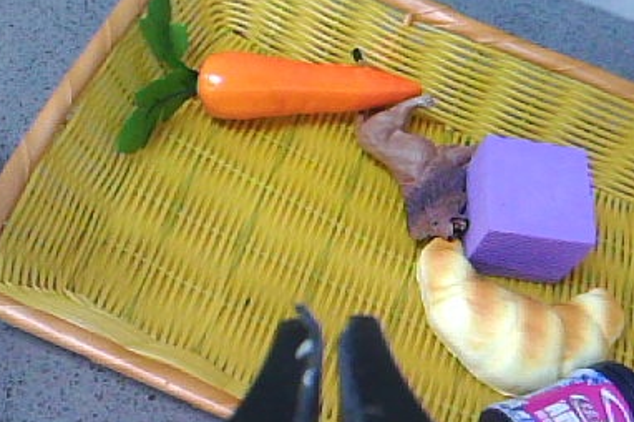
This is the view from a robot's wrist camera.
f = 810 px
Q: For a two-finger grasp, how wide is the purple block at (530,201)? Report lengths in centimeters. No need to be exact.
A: 7cm.
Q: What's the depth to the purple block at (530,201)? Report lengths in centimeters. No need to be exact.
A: 44cm.
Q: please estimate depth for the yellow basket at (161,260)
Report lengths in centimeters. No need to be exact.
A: 44cm.
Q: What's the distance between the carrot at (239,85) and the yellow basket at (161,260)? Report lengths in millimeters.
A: 110mm.
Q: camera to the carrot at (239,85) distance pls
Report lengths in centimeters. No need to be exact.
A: 47cm.
